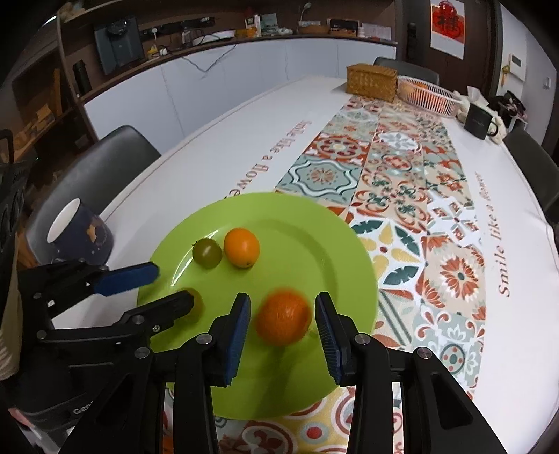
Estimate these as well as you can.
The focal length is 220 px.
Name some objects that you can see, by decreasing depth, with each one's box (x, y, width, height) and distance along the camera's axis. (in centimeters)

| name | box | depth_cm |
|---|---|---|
| brown woven box | [346, 63, 51, 39] | 48.6 |
| white plastic basket | [397, 76, 63, 42] | 44.0 |
| patterned table runner | [216, 96, 269, 358] | 27.9 |
| green plate | [138, 193, 239, 227] | 20.5 |
| green cherry tomato | [193, 238, 29, 31] | 19.1 |

